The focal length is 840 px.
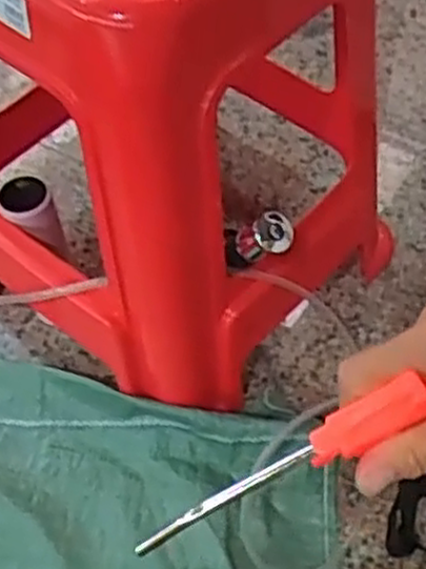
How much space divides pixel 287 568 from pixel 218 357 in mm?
232

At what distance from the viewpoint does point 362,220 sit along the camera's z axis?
3.134ft

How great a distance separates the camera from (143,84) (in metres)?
0.658

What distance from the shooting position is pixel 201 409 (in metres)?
0.915

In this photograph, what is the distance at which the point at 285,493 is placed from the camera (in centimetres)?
88.8

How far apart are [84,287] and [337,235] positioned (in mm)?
280

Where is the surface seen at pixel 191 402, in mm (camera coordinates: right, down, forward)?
(-23, 131, 924)

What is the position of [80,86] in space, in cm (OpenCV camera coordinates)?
(-10.2, -15.1, 66.9)

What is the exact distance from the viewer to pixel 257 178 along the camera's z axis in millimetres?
1185

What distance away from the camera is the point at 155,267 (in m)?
0.804

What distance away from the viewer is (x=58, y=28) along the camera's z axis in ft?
2.143

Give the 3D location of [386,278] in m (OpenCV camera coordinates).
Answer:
(0.220, -0.007, 1.066)

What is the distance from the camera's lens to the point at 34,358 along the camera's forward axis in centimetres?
102.8

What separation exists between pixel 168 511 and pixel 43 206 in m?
0.349

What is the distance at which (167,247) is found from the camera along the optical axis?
0.788 metres

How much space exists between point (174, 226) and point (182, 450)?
0.912 feet

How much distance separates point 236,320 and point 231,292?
0.129ft
